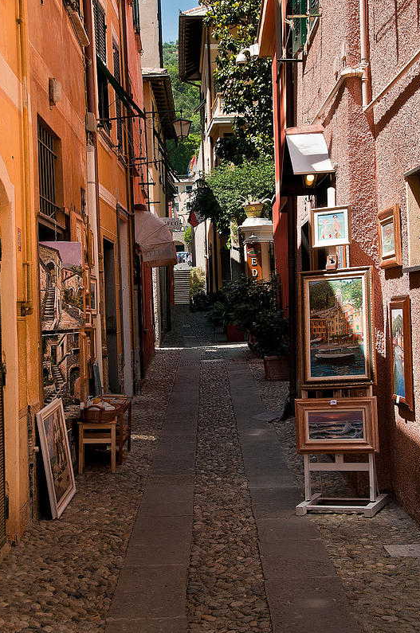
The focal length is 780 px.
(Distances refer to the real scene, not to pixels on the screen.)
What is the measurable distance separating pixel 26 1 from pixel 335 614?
4.98m

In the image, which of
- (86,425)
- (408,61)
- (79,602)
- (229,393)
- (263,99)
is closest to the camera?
(79,602)

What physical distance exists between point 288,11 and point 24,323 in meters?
6.91

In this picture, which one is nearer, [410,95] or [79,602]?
[79,602]

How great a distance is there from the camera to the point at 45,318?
6669 mm

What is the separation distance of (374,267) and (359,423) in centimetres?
138

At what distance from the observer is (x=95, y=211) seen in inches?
400

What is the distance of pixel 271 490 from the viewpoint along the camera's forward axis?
7093 millimetres

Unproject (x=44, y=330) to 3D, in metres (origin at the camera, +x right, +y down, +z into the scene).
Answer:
(-1.41, 0.12, 6.63)

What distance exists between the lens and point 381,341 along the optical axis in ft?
21.8

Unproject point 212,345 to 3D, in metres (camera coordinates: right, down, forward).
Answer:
(0.07, 0.89, 24.34)

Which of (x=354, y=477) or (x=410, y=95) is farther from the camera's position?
(x=354, y=477)

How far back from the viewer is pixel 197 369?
58.1 ft

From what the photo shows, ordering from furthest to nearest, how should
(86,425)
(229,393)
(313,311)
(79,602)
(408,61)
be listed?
(229,393)
(86,425)
(313,311)
(408,61)
(79,602)

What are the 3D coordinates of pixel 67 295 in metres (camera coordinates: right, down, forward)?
(-1.35, -0.20, 7.39)

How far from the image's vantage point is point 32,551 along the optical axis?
5.46m

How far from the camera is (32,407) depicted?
19.9 ft

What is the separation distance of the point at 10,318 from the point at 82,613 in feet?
7.02

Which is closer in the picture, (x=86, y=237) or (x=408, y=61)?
(x=408, y=61)

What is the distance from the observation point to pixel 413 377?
579 centimetres

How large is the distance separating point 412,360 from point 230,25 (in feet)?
55.1

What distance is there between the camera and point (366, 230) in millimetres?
6694

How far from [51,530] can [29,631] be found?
1.86m
